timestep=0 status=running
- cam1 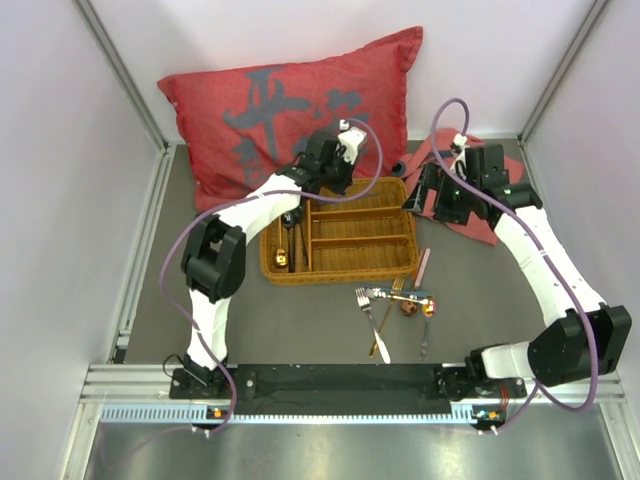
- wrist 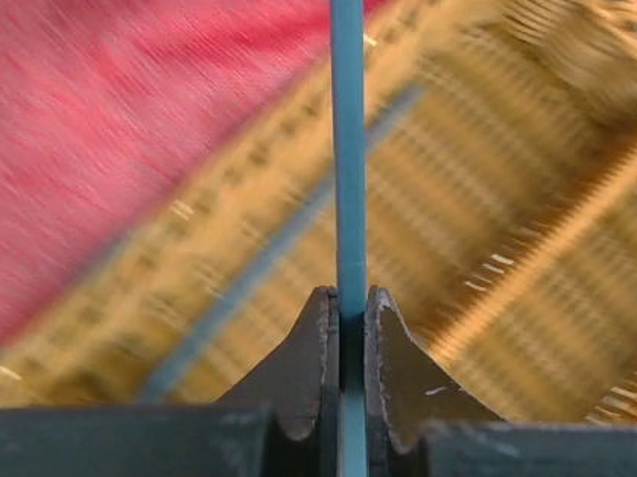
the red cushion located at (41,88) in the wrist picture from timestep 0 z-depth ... 183 mm
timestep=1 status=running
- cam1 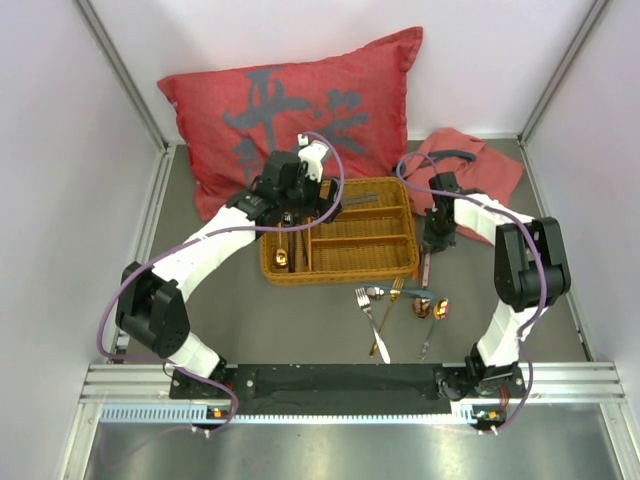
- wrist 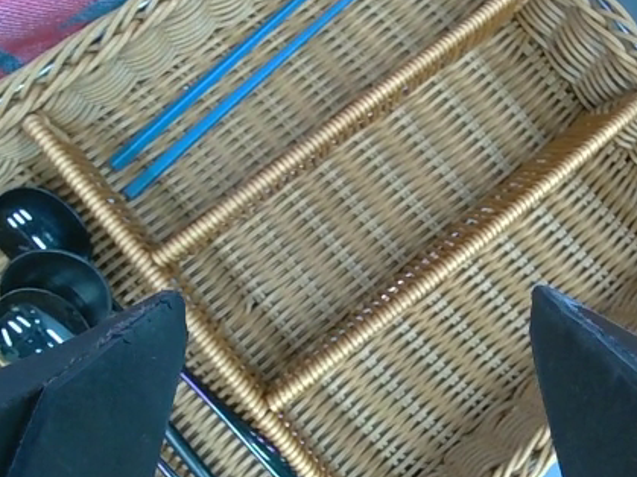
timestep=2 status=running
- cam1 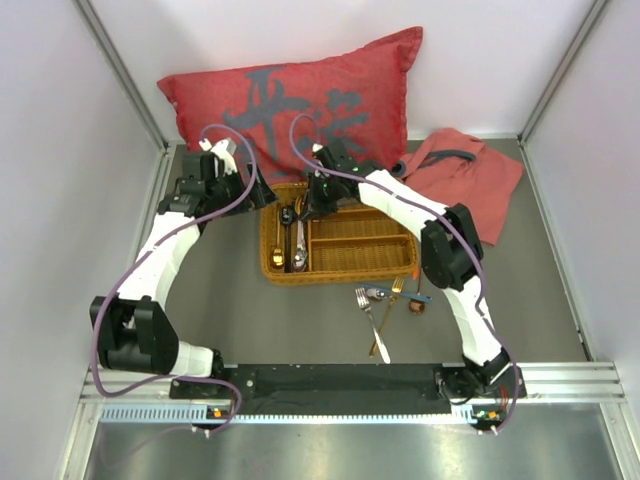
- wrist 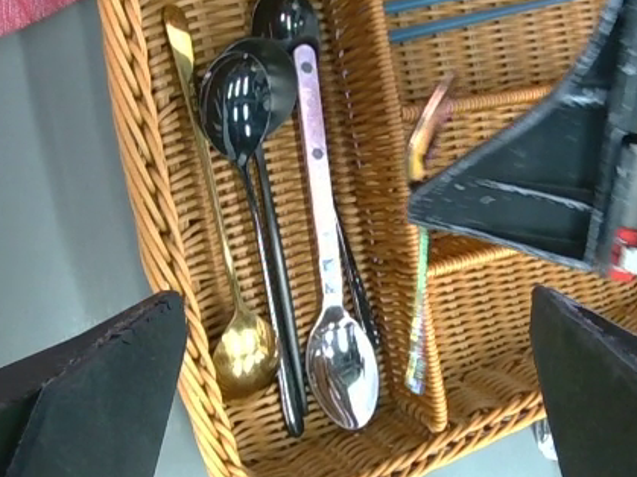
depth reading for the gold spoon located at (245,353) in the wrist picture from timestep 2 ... 314 mm
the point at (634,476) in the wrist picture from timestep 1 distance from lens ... 90 mm
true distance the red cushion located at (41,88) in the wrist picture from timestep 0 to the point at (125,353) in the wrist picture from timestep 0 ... 125 mm
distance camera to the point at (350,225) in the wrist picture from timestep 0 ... 115 mm
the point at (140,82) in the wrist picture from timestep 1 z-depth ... 328 mm
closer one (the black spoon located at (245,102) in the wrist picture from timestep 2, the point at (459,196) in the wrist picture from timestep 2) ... the point at (459,196) in the wrist picture from timestep 2
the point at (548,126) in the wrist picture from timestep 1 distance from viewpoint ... 349 mm
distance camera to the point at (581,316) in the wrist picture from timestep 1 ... 117 mm
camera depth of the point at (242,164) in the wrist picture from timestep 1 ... 330 mm
